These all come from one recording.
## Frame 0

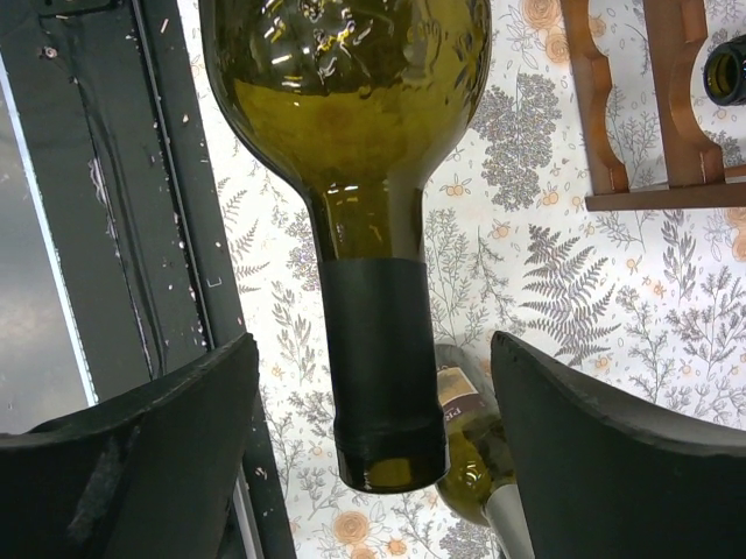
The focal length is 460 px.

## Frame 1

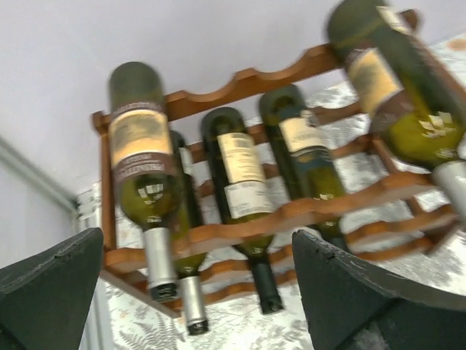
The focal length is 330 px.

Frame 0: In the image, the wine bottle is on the right.
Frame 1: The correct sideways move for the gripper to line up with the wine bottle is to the right.
